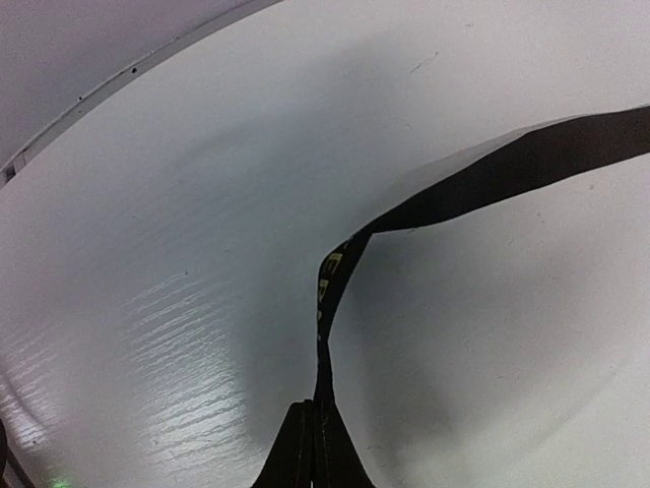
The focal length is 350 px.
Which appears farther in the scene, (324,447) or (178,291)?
(178,291)

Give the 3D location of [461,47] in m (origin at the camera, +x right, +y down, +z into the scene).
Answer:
(0.065, -0.085, 0.129)

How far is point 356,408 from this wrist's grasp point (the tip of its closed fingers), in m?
0.033

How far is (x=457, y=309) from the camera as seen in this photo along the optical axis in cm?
12.3

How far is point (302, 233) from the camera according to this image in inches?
4.84

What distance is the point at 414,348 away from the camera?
0.122 meters

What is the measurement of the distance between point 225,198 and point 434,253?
0.080 metres

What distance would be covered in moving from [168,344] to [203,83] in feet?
0.339

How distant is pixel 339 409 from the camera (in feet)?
0.393

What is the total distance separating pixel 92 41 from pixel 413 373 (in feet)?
0.616

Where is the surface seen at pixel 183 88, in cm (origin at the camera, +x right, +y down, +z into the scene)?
(-5.4, -6.0, 12.5)

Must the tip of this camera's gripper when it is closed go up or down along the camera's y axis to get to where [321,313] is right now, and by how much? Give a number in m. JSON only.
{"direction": "up", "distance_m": 0.025}

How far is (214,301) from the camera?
0.121 m

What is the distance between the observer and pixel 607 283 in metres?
0.125

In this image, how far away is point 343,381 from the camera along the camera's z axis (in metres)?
0.120

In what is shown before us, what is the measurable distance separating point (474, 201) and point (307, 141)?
0.225ft

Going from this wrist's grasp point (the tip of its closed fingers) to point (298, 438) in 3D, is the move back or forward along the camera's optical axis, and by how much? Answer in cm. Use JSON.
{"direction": "back", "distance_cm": 2.3}

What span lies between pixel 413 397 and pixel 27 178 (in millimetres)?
195

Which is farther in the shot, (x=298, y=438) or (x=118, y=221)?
(x=118, y=221)

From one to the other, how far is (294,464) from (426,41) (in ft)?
0.516

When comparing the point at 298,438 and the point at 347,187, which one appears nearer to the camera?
the point at 298,438

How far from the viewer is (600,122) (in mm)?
128

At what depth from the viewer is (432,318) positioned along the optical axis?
0.403ft

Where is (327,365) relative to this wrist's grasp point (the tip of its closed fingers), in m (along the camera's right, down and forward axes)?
(0.004, -0.005, 0.027)

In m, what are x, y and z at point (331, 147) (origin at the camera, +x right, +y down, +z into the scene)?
(0.006, -0.033, 0.125)
